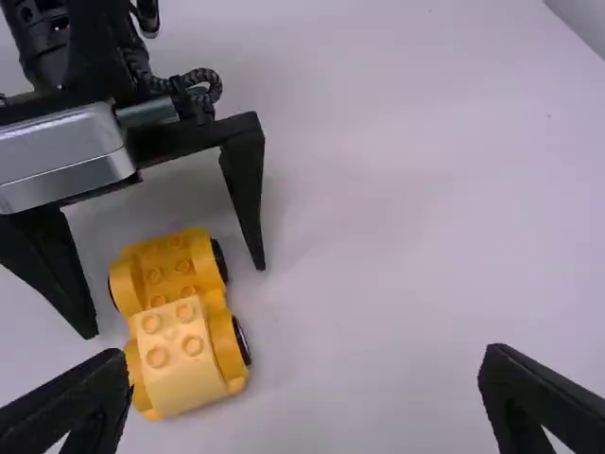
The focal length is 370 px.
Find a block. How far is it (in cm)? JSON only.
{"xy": [175, 363], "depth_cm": 16.6}
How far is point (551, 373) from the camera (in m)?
0.075
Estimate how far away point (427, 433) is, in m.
0.191
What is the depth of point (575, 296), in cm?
22.5
